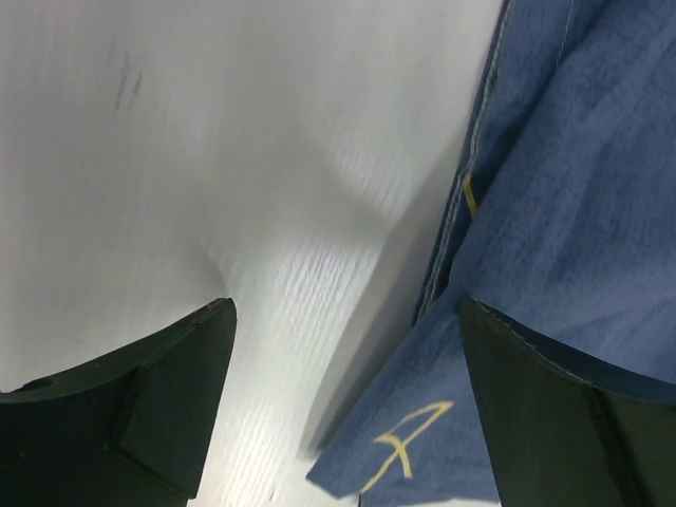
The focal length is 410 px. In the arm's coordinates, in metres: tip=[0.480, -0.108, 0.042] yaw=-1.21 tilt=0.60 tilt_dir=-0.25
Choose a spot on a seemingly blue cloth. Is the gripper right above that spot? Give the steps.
Seemingly blue cloth: pixel (566, 247)
Going straight down, the gripper lands at: (331, 288)
Error right in the picture ~ 0.078 m
Error up in the picture ~ 0.020 m
Picture right, in the arm's axes = (cos(yaw), sin(yaw)) = (cos(-1.21), sin(-1.21)) = (0.353, -0.936)
Picture up, in the arm's axes = (-sin(yaw), cos(yaw)) = (0.936, 0.353)
Move = error right * picture right + error up * picture up = 0.078 * (0.353, -0.936) + 0.020 * (0.936, 0.353) = (0.046, -0.066) m
New position = tip + move = (0.480, -0.108) + (0.046, -0.066) = (0.526, -0.174) m
Distance to move = sqrt(0.046**2 + (-0.066)**2) = 0.080 m
Lined up (within 0.02 m)? 0.080 >= 0.02, so no
